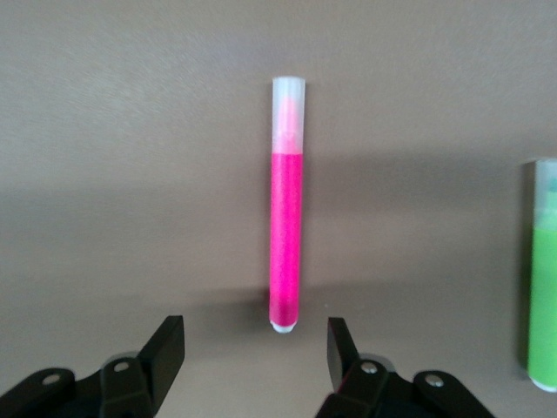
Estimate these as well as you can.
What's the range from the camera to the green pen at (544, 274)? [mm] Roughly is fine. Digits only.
177
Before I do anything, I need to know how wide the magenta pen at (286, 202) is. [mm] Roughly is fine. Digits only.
15
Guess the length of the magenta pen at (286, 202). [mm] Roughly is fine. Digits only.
132
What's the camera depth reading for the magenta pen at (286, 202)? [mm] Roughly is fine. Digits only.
169
